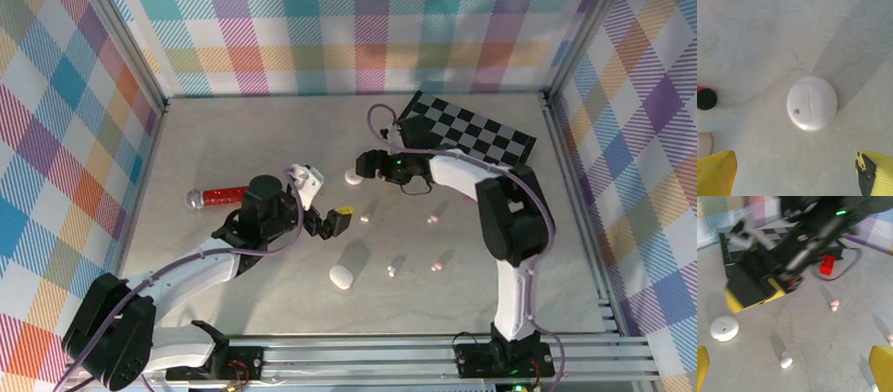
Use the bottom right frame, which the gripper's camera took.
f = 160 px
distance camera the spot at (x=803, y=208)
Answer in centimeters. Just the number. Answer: 20.2
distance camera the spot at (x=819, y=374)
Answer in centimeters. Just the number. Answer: 25.8
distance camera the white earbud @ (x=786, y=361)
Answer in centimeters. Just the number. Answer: 25.6
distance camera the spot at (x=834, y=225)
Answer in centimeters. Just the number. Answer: 19.9
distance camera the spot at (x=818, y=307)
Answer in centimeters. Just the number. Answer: 36.2
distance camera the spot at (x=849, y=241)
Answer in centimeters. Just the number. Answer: 62.3
